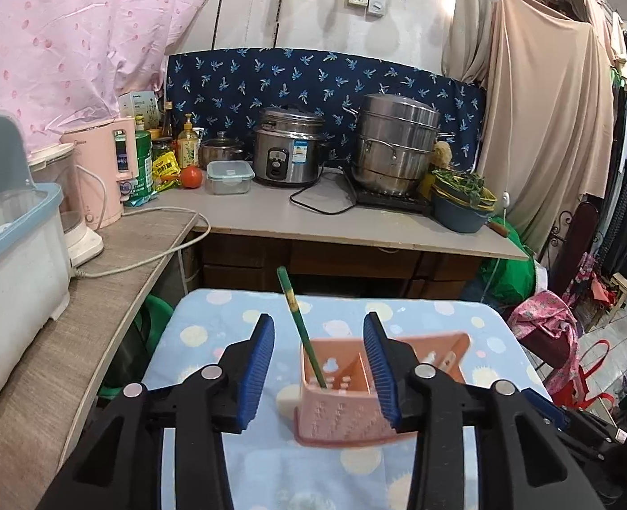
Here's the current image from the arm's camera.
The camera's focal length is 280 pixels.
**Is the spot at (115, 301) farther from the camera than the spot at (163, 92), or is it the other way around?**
The spot at (163, 92).

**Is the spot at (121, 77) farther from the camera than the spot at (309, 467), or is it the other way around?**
The spot at (121, 77).

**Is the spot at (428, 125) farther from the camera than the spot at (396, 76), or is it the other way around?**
The spot at (396, 76).

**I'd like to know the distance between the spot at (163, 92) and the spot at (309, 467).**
53.6 inches.

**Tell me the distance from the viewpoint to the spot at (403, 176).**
32.9 inches.

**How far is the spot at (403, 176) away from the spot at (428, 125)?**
7.4 inches.

